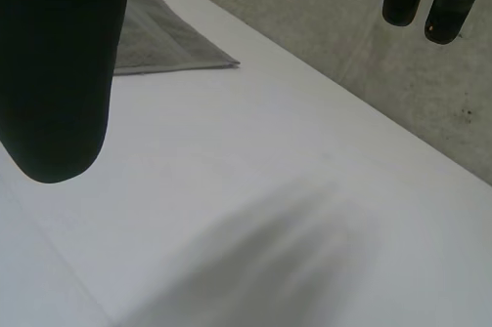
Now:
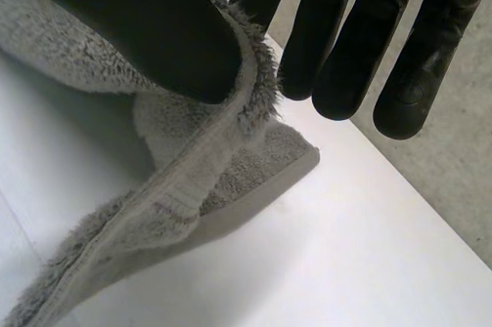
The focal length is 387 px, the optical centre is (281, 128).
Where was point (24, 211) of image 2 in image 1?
[105, 296]
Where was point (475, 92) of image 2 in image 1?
out of view
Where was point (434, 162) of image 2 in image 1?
out of view
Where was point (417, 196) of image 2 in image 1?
[483, 185]
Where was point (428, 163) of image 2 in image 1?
[488, 148]
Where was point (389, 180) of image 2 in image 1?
[450, 174]
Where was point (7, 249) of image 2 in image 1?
out of view
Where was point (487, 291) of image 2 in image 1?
out of view
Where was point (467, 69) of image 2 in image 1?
out of view
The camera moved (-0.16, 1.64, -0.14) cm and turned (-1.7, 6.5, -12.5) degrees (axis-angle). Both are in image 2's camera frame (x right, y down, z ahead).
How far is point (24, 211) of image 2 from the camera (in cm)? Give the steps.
Match in image 1: (105, 296)
Lens distortion: small
Without the rotation = (105, 296) rotated by (1.7, -6.5, 12.5) degrees = (18, 244)
Disparity in y = 244 - 211 = 33 px
Pixels from centre = 244 - 128 = 116 px
Depth = (focal length * move down - pixels from centre * move ahead) / disparity = (387 * 1.64 - 116 * (-0.14)) / 33 = (634.68 - (-16.24)) / 33 = 650.92 / 33 = 19.7 cm
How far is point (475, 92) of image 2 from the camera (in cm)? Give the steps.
Match in image 1: out of view, so can't triangulate
Estimated depth: about 57.2 cm
